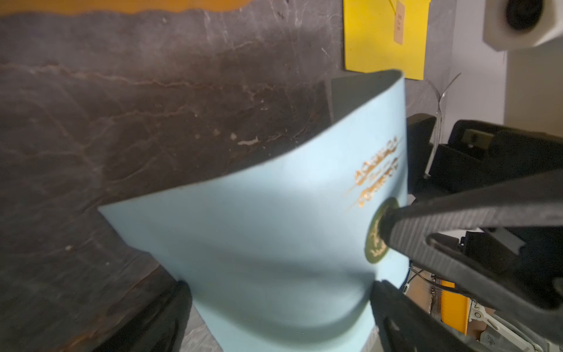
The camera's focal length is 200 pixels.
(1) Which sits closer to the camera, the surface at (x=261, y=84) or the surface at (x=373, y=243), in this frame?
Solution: surface at (x=373, y=243)
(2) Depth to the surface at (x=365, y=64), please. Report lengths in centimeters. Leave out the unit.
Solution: 19
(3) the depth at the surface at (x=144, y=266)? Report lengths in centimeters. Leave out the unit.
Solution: 8
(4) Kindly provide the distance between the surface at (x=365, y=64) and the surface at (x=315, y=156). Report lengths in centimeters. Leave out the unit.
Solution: 17
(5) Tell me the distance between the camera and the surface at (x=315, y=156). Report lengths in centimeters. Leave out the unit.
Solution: 6
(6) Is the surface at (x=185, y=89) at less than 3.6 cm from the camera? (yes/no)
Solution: no
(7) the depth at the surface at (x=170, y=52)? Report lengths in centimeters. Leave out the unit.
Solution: 8
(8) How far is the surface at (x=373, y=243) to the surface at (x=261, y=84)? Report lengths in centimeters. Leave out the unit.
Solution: 10
